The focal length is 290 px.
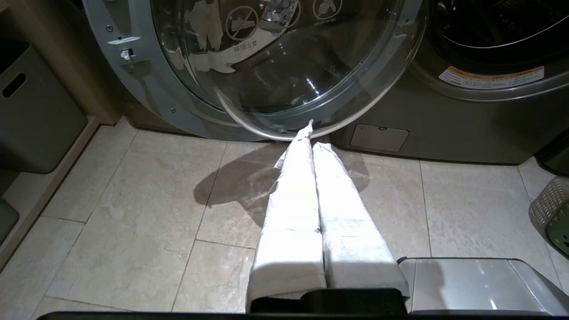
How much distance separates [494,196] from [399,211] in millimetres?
333

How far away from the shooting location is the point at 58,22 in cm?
76.0

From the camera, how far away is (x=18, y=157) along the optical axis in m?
0.847

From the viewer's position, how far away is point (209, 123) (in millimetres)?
541

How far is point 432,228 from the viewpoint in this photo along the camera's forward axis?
0.885 m

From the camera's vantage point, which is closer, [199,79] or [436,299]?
[199,79]

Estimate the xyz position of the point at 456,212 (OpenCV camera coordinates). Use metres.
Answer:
(0.548, 0.155, 0.915)

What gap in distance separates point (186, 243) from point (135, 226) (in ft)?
0.579

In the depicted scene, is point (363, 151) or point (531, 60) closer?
point (531, 60)

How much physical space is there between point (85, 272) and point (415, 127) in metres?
1.051

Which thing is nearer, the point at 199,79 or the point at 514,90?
the point at 199,79

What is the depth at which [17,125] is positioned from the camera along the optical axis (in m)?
0.791

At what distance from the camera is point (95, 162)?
1.011 m

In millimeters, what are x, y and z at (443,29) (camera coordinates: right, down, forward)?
(423, -356, 765)

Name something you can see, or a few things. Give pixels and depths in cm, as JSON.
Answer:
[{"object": "pale floor tiles", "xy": [133, 214], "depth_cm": 91.1}]

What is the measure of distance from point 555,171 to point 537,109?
353 mm

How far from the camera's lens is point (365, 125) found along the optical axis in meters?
0.918

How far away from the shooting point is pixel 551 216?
89.2 centimetres
